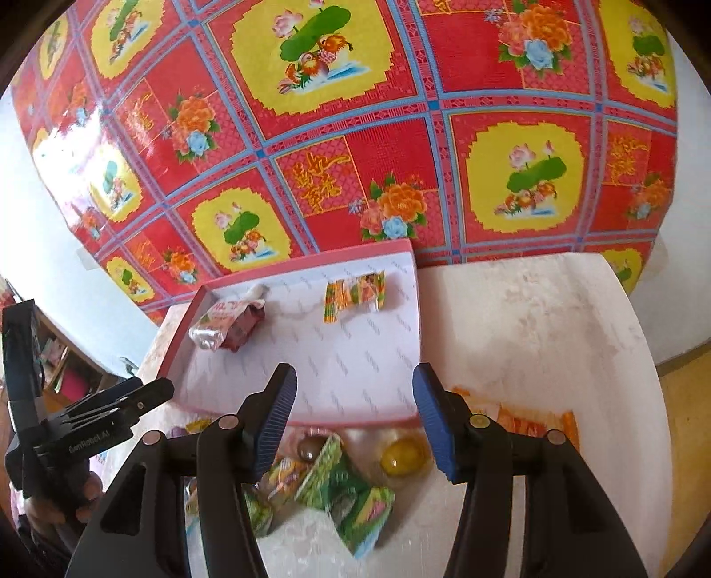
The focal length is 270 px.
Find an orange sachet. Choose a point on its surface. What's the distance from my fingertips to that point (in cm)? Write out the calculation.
Where the fingertips would meet: pixel (358, 373), depth ≈ 12.9 cm
Orange sachet: pixel (356, 296), depth ≈ 23.9 cm
Ahead = object depth − fingertip depth = 23.9 − 12.9 = 11.0 cm
Right of the fingertips ≈ -0.1 cm
Down from the fingertips ≈ -3.8 cm
Straight-line distance = √(ahead² + right² + down²) = √(11.0² + (-0.1)² + (-3.8)²) = 11.6 cm
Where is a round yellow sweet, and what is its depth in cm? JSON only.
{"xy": [402, 456], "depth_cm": 14.5}
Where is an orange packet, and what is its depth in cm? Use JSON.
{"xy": [525, 427], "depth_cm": 12.4}
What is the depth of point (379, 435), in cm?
17.3
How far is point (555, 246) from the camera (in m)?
0.226
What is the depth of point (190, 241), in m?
0.285
